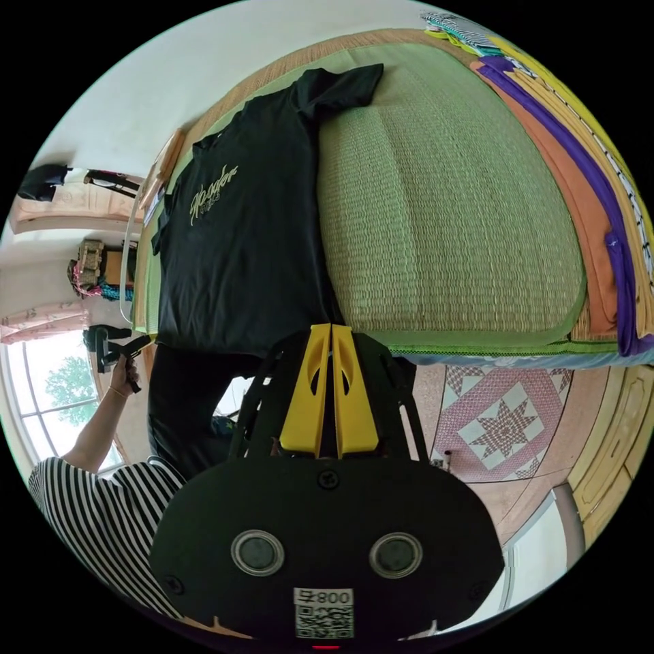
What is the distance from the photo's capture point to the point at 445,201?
0.484 ft

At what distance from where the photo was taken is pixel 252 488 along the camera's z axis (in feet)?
0.13

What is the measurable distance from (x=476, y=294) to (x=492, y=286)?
1.9 centimetres

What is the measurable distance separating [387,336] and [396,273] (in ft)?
0.21

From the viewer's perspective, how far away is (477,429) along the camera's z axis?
610 mm

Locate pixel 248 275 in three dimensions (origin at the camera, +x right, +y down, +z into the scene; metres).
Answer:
(-0.122, -0.086, 0.261)

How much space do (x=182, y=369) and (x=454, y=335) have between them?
0.57 m

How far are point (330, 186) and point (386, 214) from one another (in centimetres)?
8.9

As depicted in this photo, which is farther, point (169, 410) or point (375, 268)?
point (169, 410)

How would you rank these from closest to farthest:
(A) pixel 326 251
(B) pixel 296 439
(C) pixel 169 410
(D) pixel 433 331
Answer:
(B) pixel 296 439, (D) pixel 433 331, (A) pixel 326 251, (C) pixel 169 410

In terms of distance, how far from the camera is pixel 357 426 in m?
0.07

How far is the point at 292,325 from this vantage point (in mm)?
232

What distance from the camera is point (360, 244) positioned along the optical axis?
0.632ft

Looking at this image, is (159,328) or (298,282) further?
(159,328)

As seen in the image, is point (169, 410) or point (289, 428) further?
point (169, 410)

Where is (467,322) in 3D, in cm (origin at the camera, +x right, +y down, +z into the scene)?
(12.8, -1.0, 15.2)

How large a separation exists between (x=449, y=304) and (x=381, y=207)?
125 millimetres

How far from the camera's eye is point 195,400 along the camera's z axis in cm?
39.9

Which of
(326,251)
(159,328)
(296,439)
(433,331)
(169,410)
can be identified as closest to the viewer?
(296,439)

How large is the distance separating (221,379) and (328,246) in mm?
460

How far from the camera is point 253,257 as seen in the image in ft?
0.84

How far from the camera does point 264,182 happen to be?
0.795ft

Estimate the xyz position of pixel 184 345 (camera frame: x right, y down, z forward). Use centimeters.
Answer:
(-35.0, 2.9, 37.9)
